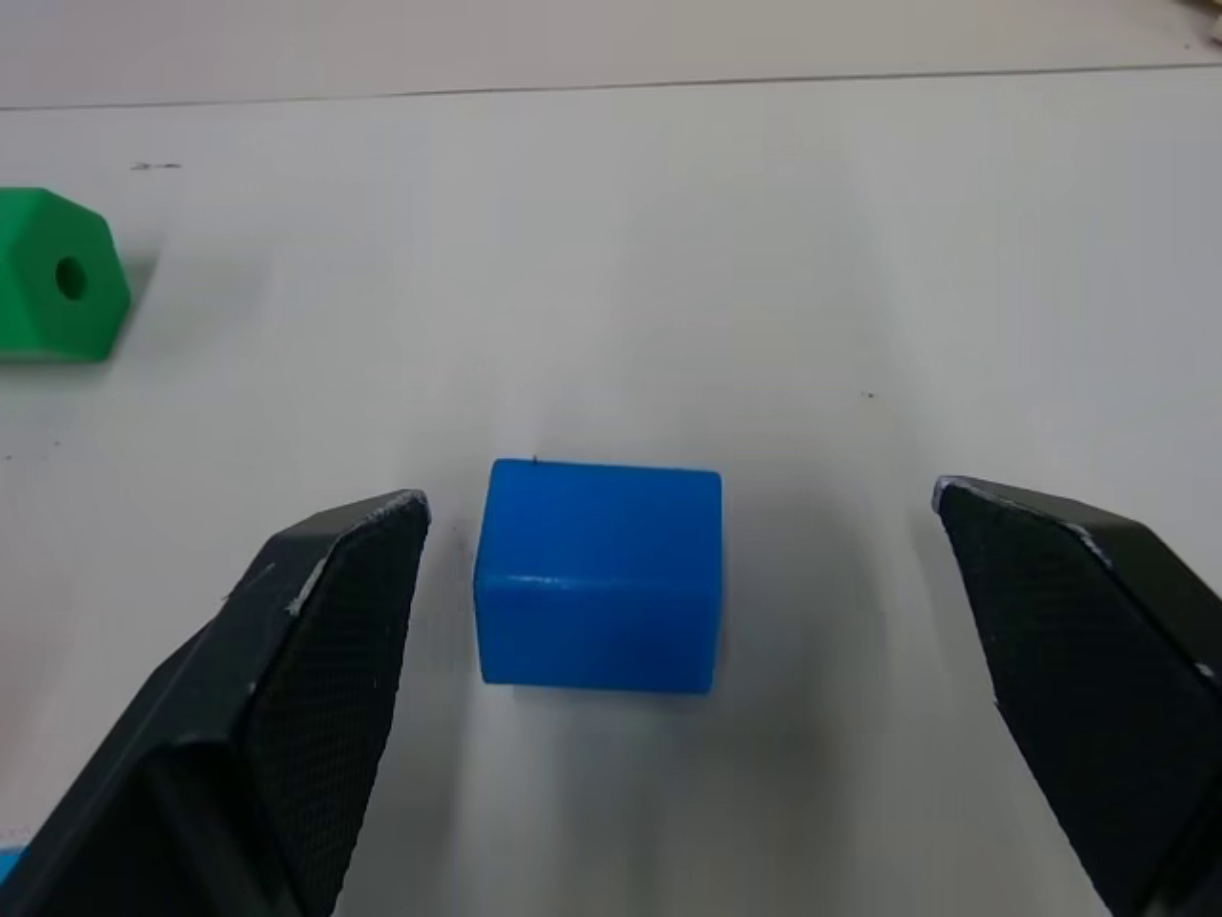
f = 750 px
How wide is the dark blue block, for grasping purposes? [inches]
1.1
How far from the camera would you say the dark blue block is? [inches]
3.4
